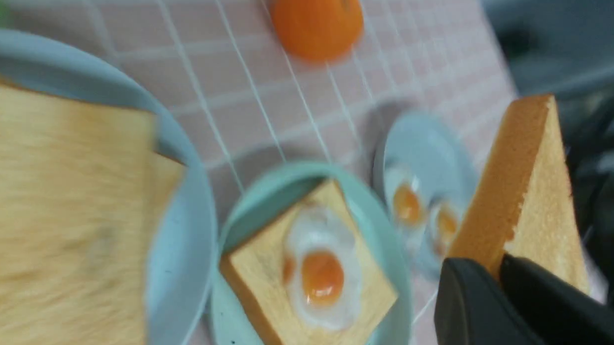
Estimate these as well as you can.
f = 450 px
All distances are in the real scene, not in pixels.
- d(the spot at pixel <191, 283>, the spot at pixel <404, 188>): 24.7 centimetres.
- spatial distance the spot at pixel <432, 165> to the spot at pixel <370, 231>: 15.6 centimetres.
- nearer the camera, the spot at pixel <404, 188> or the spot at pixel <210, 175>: The spot at pixel <210, 175>.
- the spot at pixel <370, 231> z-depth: 38.0 centimetres.
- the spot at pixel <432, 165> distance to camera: 49.8 centimetres.
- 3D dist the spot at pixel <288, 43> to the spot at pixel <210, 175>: 13.2 centimetres.
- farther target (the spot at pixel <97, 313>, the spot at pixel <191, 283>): The spot at pixel <191, 283>.
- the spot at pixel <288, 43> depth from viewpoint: 35.7 centimetres.
